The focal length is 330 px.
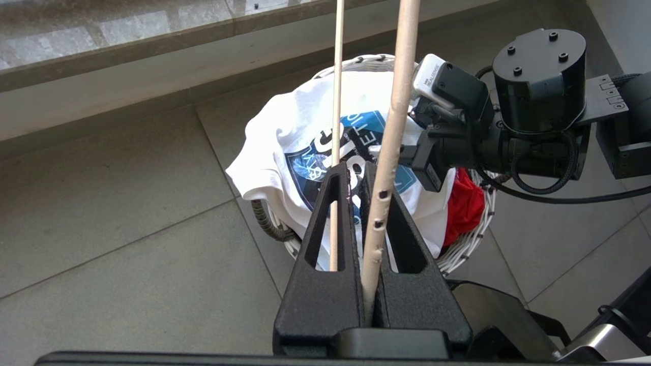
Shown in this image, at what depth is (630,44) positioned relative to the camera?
1107 mm

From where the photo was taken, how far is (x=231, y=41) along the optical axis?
585 millimetres

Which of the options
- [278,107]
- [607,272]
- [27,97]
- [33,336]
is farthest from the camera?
[607,272]

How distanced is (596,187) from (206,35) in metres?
1.251

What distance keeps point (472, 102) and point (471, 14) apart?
2.936 feet

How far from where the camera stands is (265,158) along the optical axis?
15.08 inches

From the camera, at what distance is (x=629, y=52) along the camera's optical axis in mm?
1114

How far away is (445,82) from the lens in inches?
11.47

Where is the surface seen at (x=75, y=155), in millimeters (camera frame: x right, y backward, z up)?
(-494, -651, 62)

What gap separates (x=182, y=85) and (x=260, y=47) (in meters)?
0.171

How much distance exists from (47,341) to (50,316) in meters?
0.043

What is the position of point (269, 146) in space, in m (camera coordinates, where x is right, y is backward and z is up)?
(-0.067, -0.398, 0.048)

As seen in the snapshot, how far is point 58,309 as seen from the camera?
2.001ft

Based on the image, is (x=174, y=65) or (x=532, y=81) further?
(x=174, y=65)

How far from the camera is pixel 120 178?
26.49 inches

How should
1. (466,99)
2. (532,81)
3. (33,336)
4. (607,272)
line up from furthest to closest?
(607,272)
(33,336)
(466,99)
(532,81)

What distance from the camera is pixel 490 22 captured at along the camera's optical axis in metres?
1.069

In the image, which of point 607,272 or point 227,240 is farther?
point 607,272

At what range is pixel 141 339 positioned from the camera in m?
0.643

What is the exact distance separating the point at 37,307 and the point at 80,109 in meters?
0.369

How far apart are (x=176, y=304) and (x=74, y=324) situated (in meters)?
0.177

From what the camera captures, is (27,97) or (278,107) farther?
(27,97)

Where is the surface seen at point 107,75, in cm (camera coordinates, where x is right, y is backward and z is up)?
(-34.5, -52.3, 17.6)
